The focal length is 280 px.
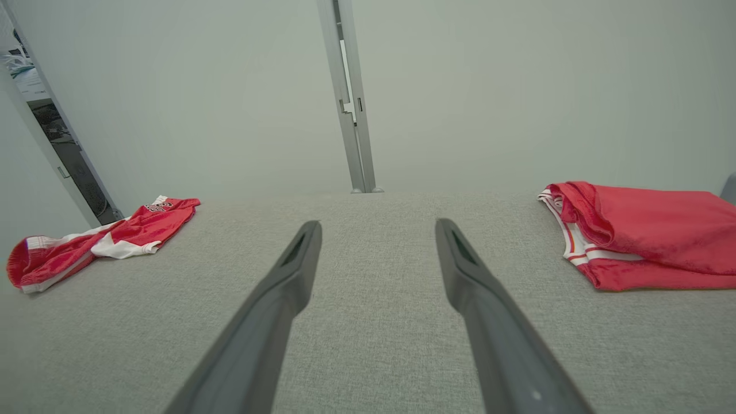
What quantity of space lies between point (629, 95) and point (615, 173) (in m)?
0.20

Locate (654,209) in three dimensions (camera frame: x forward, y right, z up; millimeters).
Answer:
(297, 311, -3)

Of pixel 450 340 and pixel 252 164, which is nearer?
pixel 450 340

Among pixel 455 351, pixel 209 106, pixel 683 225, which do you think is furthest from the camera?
pixel 209 106

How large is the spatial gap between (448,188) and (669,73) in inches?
21.62

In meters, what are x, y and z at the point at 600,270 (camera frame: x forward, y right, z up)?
(0.259, 0.216, -0.059)

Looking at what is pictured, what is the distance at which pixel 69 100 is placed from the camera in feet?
3.05

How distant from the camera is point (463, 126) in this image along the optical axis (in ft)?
2.42

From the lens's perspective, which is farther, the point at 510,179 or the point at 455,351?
the point at 510,179

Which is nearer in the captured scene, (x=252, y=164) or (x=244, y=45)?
(x=244, y=45)

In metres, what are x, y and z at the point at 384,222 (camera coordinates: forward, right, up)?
(0.406, 0.025, -0.023)

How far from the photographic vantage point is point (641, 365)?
0.632ft

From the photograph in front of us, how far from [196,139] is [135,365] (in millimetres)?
826

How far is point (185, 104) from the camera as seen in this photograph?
2.840 feet

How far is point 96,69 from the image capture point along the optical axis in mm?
856

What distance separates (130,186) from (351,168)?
89.3 centimetres

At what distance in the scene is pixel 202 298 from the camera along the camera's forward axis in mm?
320

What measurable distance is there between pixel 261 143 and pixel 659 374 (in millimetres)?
927

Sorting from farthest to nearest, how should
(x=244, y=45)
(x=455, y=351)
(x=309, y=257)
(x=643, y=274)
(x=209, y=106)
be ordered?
(x=209, y=106)
(x=244, y=45)
(x=643, y=274)
(x=455, y=351)
(x=309, y=257)

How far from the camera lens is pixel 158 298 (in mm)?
332

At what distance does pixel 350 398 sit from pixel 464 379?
0.09 metres

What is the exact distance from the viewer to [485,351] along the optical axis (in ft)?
0.22

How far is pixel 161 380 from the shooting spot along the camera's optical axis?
24.2cm
